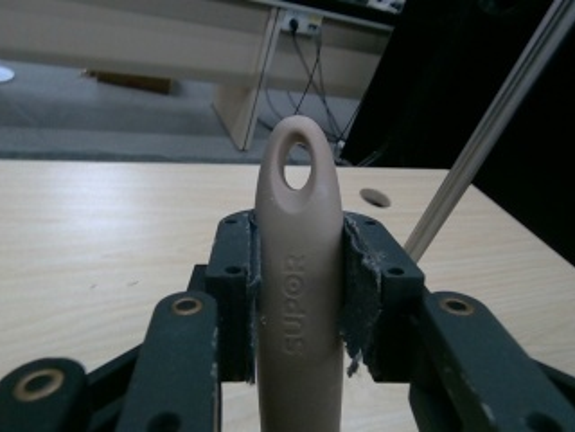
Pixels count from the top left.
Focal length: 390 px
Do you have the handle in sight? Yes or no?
yes
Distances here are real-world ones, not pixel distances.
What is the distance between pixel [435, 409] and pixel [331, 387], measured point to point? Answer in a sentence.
The 3D distance between pixel [435, 409] and pixel [331, 387] comes to 3.8cm.
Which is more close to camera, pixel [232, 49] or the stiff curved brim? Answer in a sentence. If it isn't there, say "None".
None
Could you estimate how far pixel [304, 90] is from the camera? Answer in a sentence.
Along the camera's viewing axis, pixel [304, 90] is 184.1cm out.
